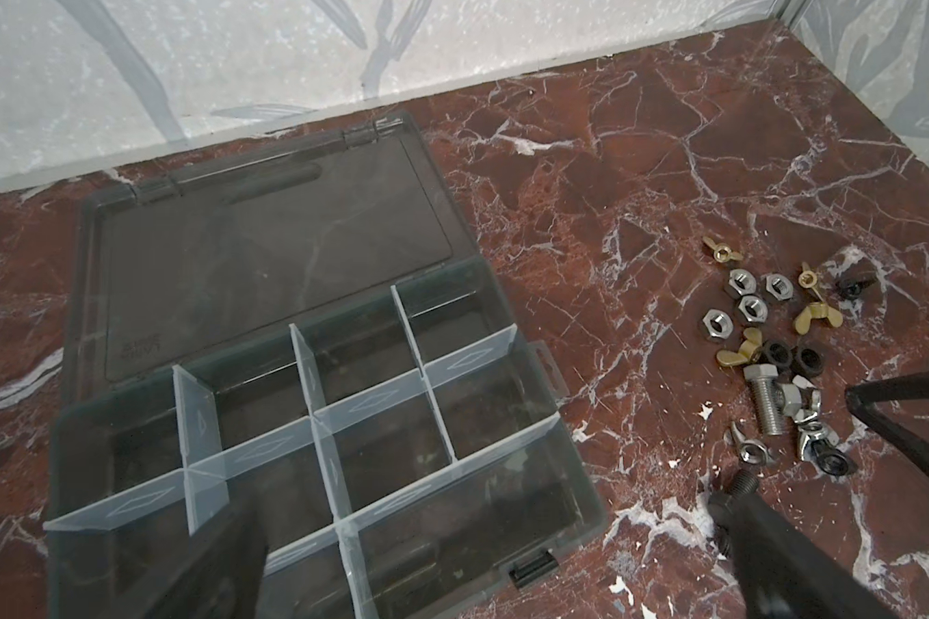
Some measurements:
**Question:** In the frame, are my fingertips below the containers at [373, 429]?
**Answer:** Yes

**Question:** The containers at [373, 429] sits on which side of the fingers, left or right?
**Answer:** Left

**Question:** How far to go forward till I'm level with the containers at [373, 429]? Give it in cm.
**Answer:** 19.4 centimeters

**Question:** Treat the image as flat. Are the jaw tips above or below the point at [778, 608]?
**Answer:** Above

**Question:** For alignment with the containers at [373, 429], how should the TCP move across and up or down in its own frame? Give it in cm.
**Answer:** Left by 9.2 centimeters, down by 17.0 centimeters

